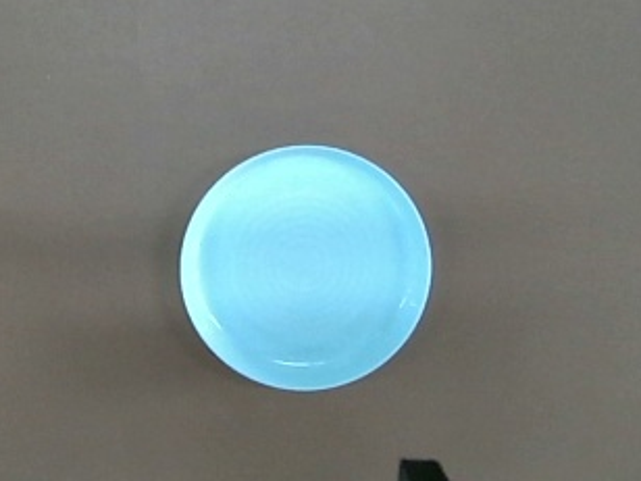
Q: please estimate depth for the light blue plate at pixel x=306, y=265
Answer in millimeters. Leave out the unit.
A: 609
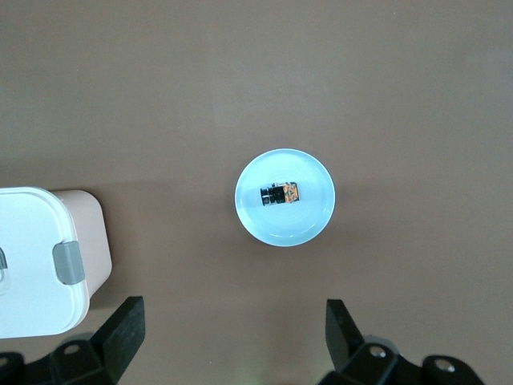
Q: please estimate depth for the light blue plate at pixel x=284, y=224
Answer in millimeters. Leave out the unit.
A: 599
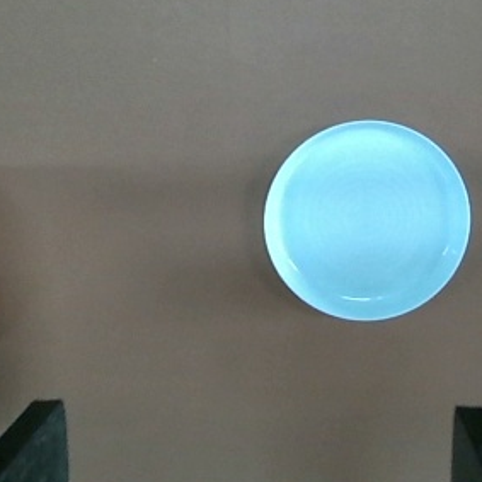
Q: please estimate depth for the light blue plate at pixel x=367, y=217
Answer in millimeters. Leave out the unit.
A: 606
